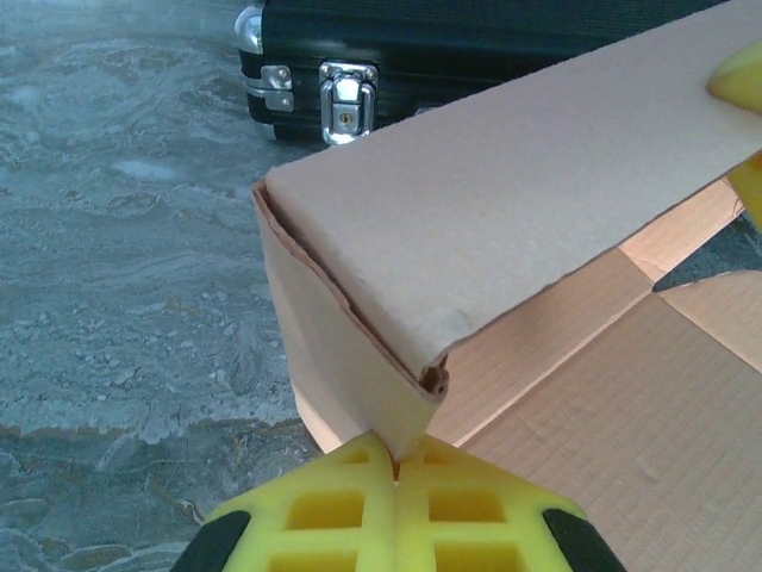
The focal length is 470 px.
Query: Which way is the metal latch located at [344, 101] from the gripper, left or right?
Result: Left.
Query: Which way is the paper box located at [500, 204] from the gripper, left or right?
Result: Right.
Query: Quick sanity check: is the black case located at [393, 36] closer than 8 centimetres to the end effector tips?
Result: Nope.
Query: Quick check: fingertips to the metal latch located at [344, 101], along the approach axis, how far?
Result: 16.1 centimetres.
Query: To aim straight at the paper box located at [500, 204], how far up or down in the tool frame should the gripper travel?
Result: Up by 5.3 centimetres.
